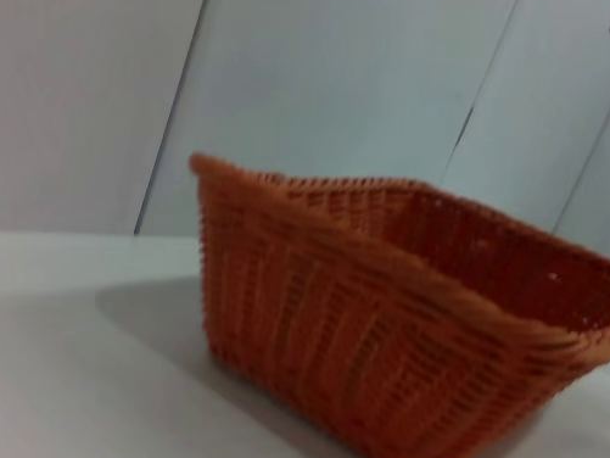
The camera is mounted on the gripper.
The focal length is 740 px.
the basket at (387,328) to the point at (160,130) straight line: 27.9 centimeters
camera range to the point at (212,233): 39.8 centimeters
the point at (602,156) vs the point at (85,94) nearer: the point at (85,94)
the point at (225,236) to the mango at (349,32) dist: mango not visible
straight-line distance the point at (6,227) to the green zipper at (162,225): not in frame
